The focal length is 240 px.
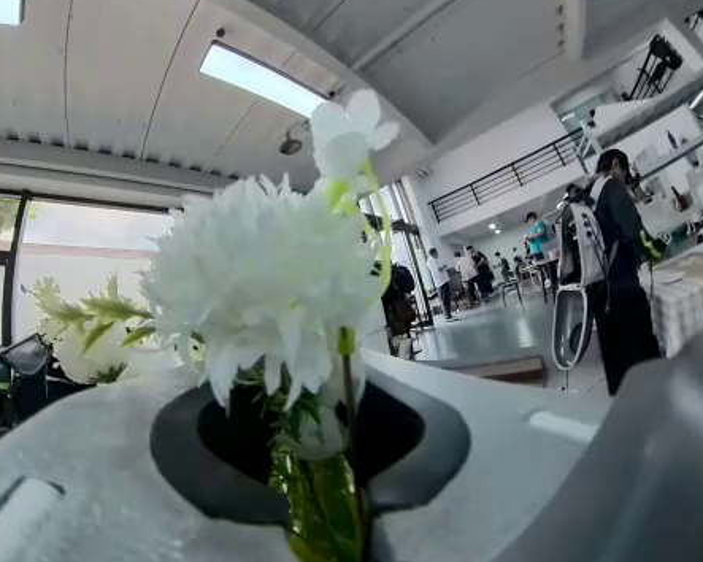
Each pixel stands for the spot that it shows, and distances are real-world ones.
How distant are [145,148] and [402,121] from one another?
8.220 feet

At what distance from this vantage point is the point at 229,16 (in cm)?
74.1

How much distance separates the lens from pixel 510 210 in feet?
18.010

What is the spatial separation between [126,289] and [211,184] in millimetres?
1456

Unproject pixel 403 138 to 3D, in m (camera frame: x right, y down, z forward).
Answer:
(0.701, -1.703, 2.618)

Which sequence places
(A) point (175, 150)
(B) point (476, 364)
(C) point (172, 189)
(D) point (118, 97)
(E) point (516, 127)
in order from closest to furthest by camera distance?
(D) point (118, 97)
(A) point (175, 150)
(C) point (172, 189)
(B) point (476, 364)
(E) point (516, 127)

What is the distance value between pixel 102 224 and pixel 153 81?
5.177ft

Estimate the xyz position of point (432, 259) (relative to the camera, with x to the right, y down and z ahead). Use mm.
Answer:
(1736, -422, 5127)

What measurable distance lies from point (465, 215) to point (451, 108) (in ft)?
13.778

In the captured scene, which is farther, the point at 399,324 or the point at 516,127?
the point at 516,127

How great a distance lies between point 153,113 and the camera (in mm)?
1182

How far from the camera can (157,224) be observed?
6.747ft

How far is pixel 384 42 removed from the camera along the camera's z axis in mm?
1161

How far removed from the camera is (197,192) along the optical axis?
2189 mm

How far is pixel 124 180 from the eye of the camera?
1559 millimetres

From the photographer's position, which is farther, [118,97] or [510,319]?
[510,319]

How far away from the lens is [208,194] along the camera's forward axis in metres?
2.248

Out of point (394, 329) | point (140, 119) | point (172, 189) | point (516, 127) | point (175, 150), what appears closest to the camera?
point (140, 119)

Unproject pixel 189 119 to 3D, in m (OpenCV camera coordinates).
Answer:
(-1.321, -1.304, 1.399)

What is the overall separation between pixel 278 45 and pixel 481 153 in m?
6.228

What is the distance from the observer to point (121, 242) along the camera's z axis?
173.5cm

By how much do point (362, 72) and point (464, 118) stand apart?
58.85 inches

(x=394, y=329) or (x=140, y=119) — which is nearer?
(x=140, y=119)
